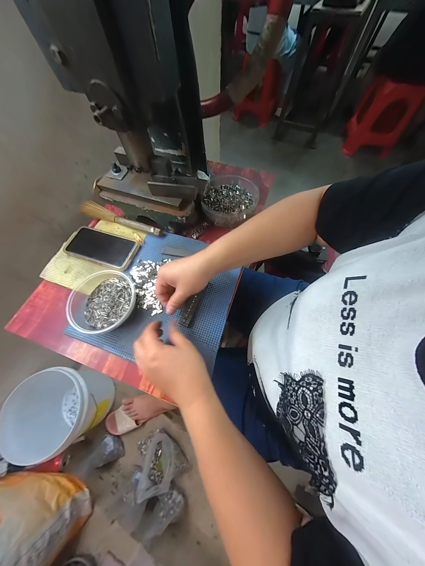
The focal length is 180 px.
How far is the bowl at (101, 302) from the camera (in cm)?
33.3
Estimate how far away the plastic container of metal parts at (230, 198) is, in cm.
43.9
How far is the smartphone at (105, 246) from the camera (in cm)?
40.3
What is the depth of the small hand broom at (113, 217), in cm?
43.2
